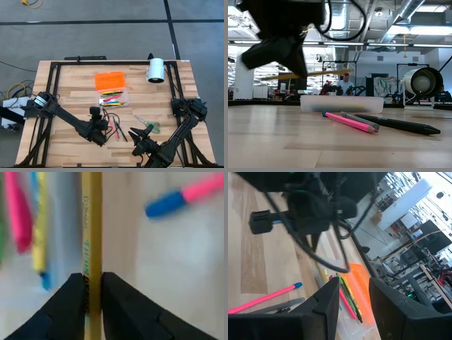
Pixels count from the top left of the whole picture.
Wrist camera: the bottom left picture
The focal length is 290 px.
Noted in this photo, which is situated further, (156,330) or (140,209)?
(140,209)

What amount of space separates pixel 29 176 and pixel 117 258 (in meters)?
0.10

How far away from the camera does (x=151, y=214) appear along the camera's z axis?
173mm

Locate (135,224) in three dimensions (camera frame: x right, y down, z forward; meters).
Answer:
(0.014, -0.020, 0.187)

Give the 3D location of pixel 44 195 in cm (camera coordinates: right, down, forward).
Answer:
(-4.6, -4.1, 18.9)

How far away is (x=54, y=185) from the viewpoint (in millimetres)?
180

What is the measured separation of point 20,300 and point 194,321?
0.12 m

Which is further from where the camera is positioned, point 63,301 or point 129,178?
point 129,178

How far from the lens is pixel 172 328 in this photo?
69mm

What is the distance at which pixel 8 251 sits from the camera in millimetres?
243

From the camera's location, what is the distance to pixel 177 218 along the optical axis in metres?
0.17

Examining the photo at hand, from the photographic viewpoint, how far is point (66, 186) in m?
0.19

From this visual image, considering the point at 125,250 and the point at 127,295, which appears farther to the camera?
the point at 125,250

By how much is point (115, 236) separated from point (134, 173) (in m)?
0.04

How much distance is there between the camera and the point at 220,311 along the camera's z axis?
0.16m

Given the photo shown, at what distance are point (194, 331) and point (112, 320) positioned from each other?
0.086 feet

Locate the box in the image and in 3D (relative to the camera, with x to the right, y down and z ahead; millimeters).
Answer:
(5, 190), at (-93, -58, 241)

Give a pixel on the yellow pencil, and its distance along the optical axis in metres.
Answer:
[91, 208], 0.097 metres

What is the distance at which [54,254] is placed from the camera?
186 mm
